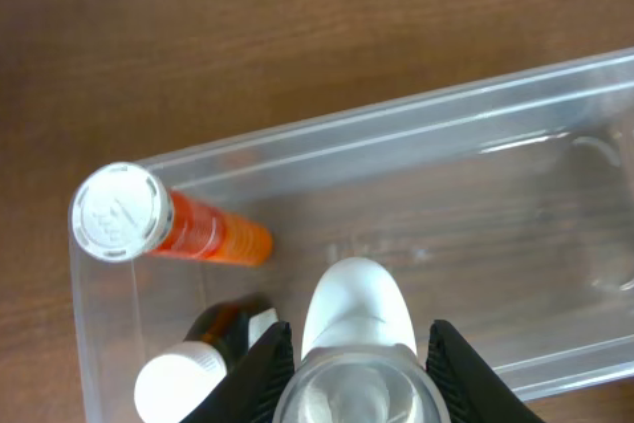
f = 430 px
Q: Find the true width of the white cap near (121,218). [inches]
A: 1.4 in
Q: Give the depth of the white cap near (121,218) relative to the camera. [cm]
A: 14.8 cm
